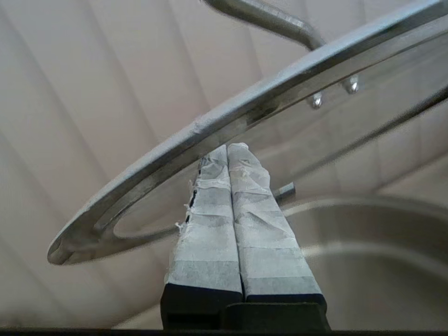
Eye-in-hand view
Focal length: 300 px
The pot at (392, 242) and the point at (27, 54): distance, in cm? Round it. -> 44cm
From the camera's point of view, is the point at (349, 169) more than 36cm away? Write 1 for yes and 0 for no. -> 1
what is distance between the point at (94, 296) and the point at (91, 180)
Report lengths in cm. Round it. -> 19cm
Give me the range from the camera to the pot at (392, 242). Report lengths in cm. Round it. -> 37cm
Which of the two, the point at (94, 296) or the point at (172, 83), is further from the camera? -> the point at (94, 296)
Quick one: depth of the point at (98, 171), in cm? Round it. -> 35cm
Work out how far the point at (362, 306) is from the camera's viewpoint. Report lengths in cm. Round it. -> 35cm
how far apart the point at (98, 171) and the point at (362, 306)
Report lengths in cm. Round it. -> 34cm
